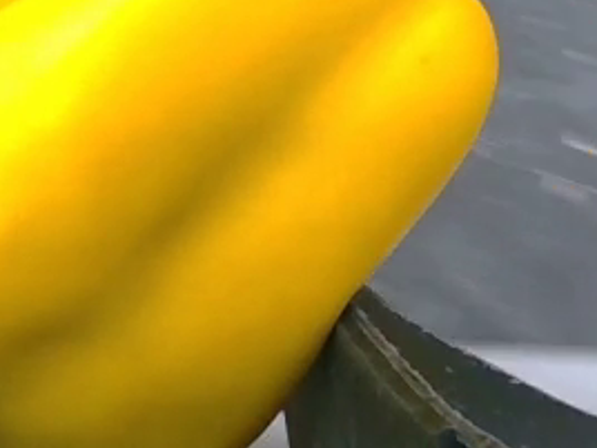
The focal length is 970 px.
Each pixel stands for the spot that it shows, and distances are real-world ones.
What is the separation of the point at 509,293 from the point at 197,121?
0.339m

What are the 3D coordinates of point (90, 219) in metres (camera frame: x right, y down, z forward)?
(-0.020, 0.000, 0.093)

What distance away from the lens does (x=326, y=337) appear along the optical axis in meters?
0.116

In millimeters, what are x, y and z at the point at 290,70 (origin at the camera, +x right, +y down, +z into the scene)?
(-1, -17, 104)

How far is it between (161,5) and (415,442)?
0.047m

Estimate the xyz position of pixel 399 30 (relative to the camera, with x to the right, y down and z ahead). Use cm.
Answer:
(1.1, -2.2, 11.3)

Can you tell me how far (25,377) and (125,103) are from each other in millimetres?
32

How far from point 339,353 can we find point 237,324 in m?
0.012

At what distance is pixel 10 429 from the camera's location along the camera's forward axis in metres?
0.105

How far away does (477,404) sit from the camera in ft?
0.296

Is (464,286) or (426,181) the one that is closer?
(426,181)

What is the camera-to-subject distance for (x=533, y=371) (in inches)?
10.13

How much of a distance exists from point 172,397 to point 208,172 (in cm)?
2.6

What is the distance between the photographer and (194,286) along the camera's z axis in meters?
0.104

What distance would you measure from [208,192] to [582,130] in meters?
0.379

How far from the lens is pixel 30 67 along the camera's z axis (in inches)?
3.52

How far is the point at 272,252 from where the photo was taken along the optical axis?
0.107 meters

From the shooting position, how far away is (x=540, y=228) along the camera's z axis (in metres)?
0.434

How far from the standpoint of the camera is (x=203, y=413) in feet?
0.365
